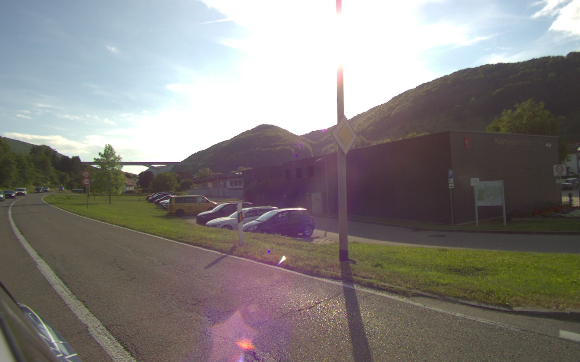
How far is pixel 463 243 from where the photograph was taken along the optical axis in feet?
38.7

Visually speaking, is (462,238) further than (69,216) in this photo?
No

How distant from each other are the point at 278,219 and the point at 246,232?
2459 mm

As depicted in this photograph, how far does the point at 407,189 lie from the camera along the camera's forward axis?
2130 cm

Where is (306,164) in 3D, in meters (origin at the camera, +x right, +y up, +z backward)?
(2.24, 1.63, -32.82)

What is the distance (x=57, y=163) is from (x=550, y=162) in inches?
1505

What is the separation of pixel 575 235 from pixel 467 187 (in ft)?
23.8

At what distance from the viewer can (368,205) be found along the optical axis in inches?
977

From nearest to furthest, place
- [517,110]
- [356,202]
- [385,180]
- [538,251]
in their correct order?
[538,251] → [385,180] → [356,202] → [517,110]

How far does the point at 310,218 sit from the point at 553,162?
2058 centimetres

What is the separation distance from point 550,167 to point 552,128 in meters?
31.2

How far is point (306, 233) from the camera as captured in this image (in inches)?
613

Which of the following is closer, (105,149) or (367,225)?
(367,225)

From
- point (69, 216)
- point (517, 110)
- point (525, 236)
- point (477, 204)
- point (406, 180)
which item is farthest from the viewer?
point (517, 110)

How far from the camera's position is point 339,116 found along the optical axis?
6039 millimetres

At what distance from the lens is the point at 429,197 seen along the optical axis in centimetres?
1977

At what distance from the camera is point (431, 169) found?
772 inches

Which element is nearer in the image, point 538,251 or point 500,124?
point 538,251

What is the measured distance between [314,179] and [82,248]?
25.2 meters

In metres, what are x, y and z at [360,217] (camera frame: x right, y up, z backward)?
(6.41, -3.08, -25.66)

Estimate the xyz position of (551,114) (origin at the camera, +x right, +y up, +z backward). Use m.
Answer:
(43.98, 10.58, -49.76)

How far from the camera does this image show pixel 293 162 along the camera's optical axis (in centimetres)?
3510

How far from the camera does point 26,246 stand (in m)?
8.08
